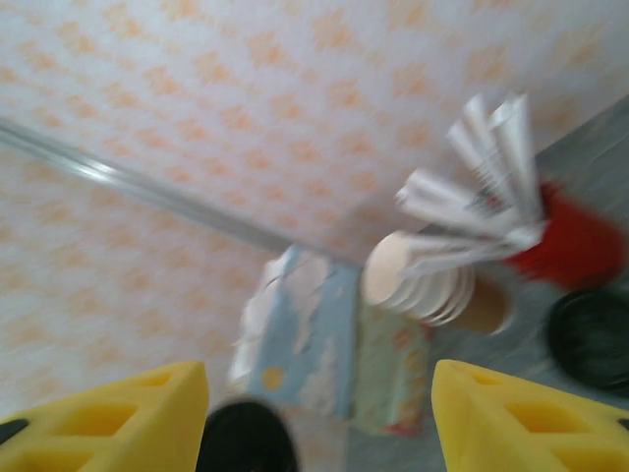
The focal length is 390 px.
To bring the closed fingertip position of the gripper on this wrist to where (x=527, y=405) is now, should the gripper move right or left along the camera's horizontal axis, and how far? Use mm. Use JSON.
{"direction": "right", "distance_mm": 38}

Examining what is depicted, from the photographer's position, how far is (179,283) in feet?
2.549

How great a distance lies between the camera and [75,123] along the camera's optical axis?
27.61 inches

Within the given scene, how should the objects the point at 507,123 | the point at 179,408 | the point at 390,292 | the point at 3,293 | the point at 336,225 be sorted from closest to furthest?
the point at 179,408 → the point at 507,123 → the point at 390,292 → the point at 3,293 → the point at 336,225

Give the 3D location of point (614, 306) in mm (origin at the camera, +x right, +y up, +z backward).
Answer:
(264, -66, -339)

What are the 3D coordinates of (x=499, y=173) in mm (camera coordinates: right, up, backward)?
(200, 65, -422)

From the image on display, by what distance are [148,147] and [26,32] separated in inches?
9.34

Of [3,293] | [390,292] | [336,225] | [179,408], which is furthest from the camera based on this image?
[336,225]

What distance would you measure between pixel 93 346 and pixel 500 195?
2.239 ft

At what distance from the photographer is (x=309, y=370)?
515 mm

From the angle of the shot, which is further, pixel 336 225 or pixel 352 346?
pixel 336 225

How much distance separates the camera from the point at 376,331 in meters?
0.571

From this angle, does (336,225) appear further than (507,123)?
Yes

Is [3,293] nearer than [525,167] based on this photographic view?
No

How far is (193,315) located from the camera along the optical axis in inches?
30.10

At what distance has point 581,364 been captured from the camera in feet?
1.138

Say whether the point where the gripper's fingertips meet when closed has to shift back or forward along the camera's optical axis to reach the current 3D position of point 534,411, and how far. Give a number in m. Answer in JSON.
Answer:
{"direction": "back", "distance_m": 0.023}

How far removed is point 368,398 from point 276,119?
443mm

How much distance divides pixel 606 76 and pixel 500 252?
0.895 feet

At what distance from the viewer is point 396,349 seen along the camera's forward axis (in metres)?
0.579

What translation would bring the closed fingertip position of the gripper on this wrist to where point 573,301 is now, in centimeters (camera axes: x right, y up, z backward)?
(24.1, -3.0, -26.7)

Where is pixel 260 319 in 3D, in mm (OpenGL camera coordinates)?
(-78, -117, -522)

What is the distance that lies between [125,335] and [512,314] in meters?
0.638

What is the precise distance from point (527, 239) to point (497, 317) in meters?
0.148

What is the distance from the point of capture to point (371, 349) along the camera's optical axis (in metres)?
0.560

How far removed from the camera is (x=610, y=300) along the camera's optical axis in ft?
1.108

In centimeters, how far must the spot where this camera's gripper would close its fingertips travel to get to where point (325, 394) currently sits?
46.0
